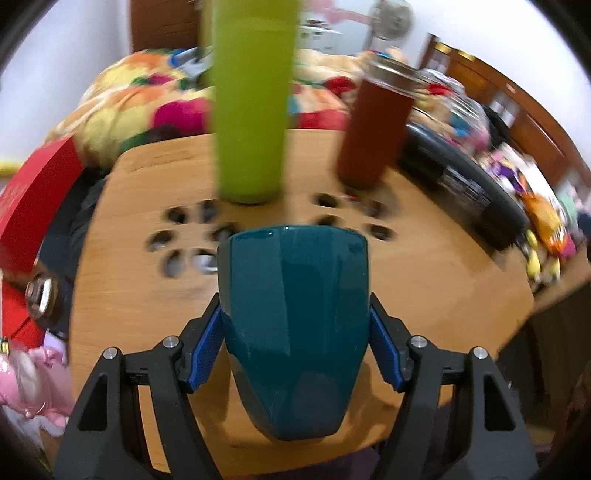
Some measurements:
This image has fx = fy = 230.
[INFO] the spot at (258, 71) camera range: 0.102m.
[INFO] closer: the spot at (276, 142) or the spot at (464, 165): The spot at (276, 142).
[INFO] depth order the spot at (112, 320) vs the spot at (288, 324) - farther: The spot at (112, 320).
[INFO] the spot at (321, 161) range from camera: 0.242m.
[INFO] distance from camera to the spot at (258, 130): 0.136m.
[INFO] the spot at (276, 142) to the spot at (321, 161) straight line: 0.103m.
[INFO] the spot at (288, 324) ↔ the spot at (112, 320) distance: 0.142m.
[INFO] dist the spot at (258, 71) to the spot at (464, 165): 0.232m.
